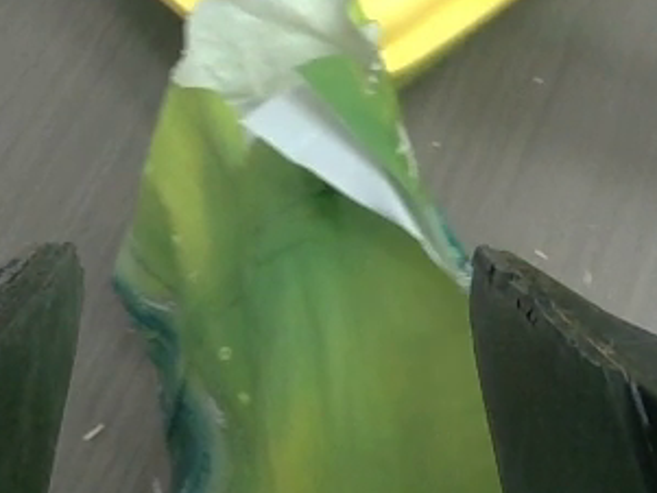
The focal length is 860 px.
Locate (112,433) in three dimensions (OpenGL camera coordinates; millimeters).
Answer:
(-110, -94, -442)

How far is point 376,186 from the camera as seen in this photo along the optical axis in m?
0.17

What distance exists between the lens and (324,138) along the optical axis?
0.616 feet

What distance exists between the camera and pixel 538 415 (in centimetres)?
11.4

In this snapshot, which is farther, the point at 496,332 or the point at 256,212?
the point at 256,212

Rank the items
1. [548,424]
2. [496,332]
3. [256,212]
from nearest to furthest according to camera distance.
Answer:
1. [548,424]
2. [496,332]
3. [256,212]

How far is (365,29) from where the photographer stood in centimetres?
28.1

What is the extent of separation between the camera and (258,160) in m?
0.23

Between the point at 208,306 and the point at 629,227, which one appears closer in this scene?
the point at 208,306

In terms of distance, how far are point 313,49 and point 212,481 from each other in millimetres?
137

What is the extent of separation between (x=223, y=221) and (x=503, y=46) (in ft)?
1.00

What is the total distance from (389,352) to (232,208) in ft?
0.25

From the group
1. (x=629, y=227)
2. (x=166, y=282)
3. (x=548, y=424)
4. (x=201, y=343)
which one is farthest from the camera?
(x=629, y=227)

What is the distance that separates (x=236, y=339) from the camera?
24.4cm

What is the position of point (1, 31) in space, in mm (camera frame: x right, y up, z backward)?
(-204, 134, -515)

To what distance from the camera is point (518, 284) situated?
0.402ft

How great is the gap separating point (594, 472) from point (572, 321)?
1.9 cm

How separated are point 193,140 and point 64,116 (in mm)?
261

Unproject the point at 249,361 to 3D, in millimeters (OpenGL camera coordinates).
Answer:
(-21, -30, -233)

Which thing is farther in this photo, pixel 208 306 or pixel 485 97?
pixel 485 97

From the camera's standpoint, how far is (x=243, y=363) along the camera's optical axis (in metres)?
0.24

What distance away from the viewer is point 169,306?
0.964ft

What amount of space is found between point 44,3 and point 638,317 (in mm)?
393
